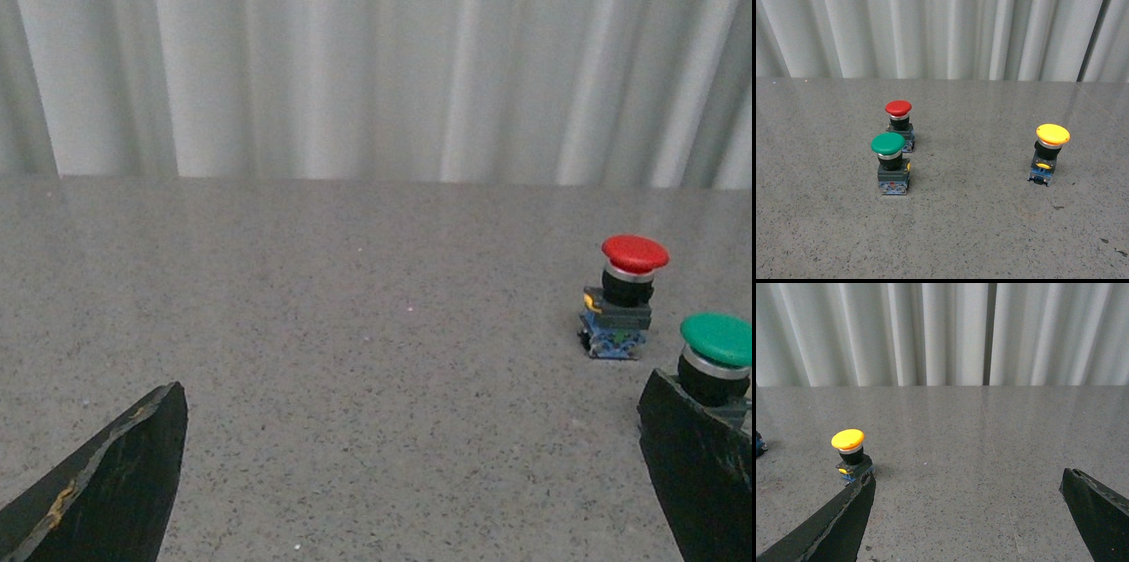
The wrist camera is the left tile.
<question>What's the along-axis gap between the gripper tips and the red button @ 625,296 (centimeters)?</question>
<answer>about 21.3 centimeters</answer>
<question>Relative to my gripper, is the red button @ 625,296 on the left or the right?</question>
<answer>right</answer>
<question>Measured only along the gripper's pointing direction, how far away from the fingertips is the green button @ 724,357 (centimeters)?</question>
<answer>about 12.1 centimeters</answer>
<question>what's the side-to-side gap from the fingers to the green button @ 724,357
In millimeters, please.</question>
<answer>right 162 millimeters</answer>
